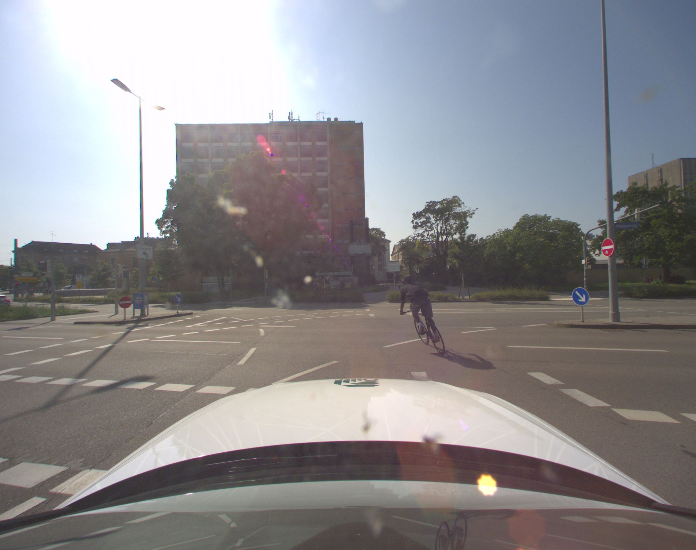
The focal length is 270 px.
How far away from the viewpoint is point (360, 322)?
10.9 m

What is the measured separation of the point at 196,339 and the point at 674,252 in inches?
1617

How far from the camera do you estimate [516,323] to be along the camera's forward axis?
31.0 ft

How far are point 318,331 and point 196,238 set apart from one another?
30.7m

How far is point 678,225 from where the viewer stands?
26.2 metres

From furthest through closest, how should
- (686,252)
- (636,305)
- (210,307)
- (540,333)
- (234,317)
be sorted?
1. (686,252)
2. (210,307)
3. (636,305)
4. (234,317)
5. (540,333)

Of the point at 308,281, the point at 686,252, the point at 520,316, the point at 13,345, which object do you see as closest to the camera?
the point at 13,345

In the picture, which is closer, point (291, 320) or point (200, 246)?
point (291, 320)

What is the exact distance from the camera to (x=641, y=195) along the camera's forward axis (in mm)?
28240

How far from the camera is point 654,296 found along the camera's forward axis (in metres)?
20.0

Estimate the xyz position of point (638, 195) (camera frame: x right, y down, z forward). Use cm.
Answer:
(3093, -835, 2861)

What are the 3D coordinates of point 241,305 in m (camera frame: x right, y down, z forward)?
(-9.02, 2.59, 23.33)

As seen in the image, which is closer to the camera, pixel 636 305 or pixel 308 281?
pixel 636 305

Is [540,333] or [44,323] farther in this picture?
[44,323]

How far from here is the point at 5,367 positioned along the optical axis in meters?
5.63

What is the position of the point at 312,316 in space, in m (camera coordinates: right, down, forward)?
(-1.78, 2.04, 13.74)

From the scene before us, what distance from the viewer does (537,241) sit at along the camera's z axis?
2505 centimetres

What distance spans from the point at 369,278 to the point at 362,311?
26577 millimetres

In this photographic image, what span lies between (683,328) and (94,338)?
58.1 ft

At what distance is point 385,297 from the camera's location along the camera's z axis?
78.3 ft

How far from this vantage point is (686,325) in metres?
7.86

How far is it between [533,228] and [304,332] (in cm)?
2775

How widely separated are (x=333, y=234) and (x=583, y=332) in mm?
57560
